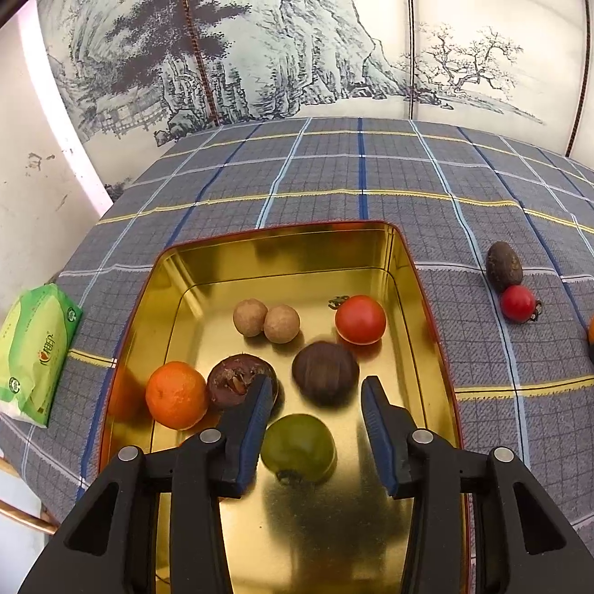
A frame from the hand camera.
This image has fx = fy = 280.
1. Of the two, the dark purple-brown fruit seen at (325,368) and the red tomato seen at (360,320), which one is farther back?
red tomato
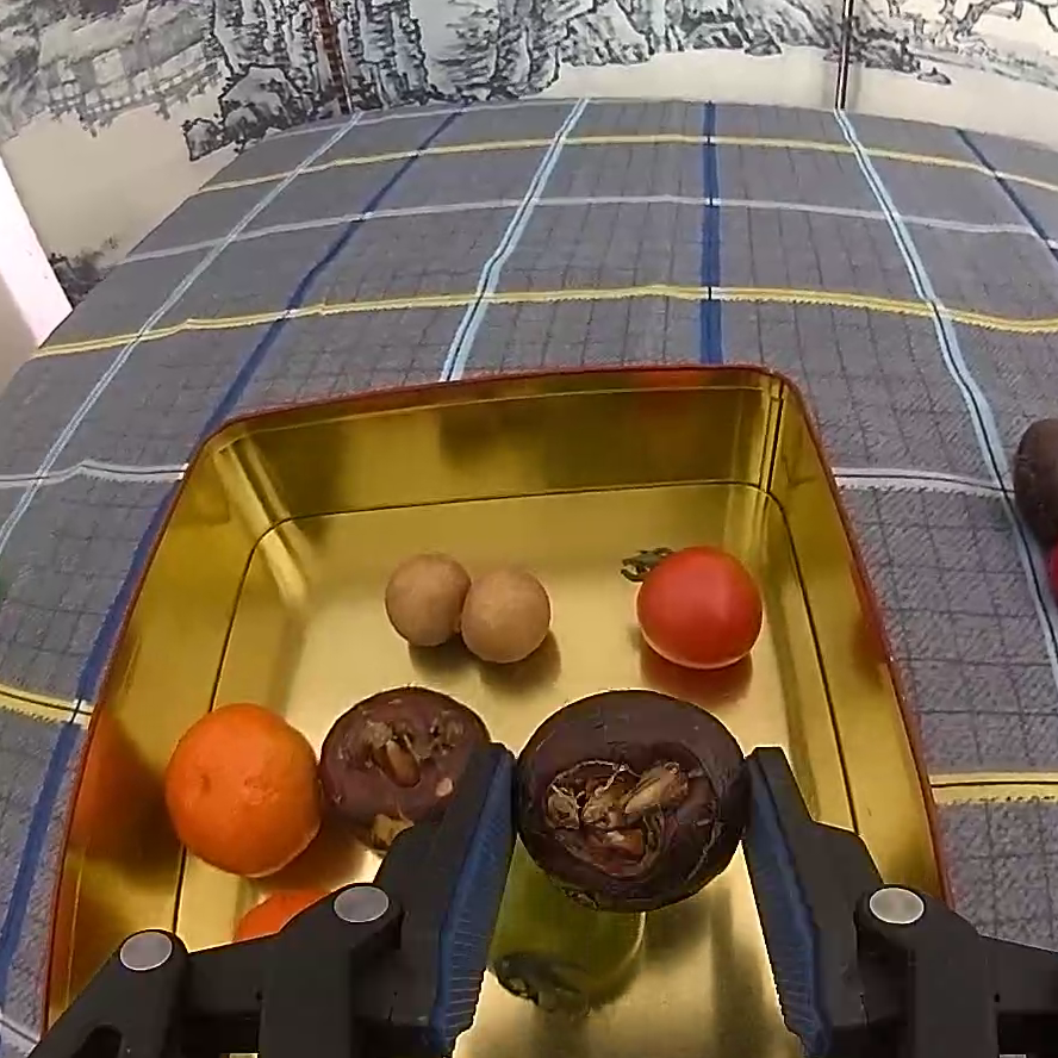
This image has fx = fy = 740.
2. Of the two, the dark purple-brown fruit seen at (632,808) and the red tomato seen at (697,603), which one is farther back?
red tomato
